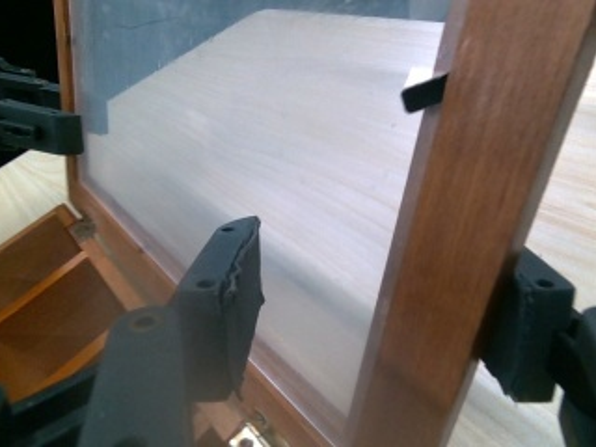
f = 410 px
Prompt: depth from camera for the spot at pixel (103, 86)
Response: 8.1 inches

Prompt: Give me the depth of the spot at pixel (205, 354).
Response: 3.0 inches

Prompt: Is the distance from the camera to the spot at pixel (505, 352) smaller than the distance from the camera to the spot at pixel (129, 131)? Reply YES or NO.
Response: YES

Prompt: Looking at this photo, what's the depth of the spot at pixel (228, 243)?
Response: 3.5 inches

Prompt: Which object lies further away from the lens, the spot at pixel (10, 230) or the spot at pixel (440, 207)?
Response: the spot at pixel (10, 230)

